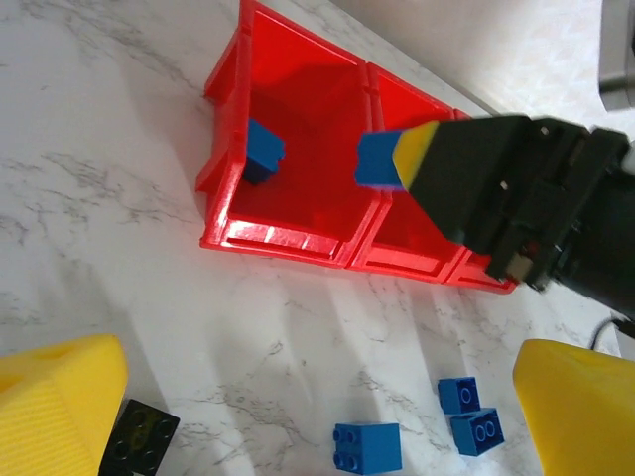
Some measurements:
Aligning the TCP with the blue lego at pixel [367, 446] requires a shift to the right.
The left/right displacement of the blue brick at pixel [477, 431] relative to the tool tip is one hundred forty-seven millimetres to the right.
Measured in the wrist cam image, the blue lego at pixel [367, 446]'s vertical distance from the end effector's aim line is one hundred ninety-three millimetres down.
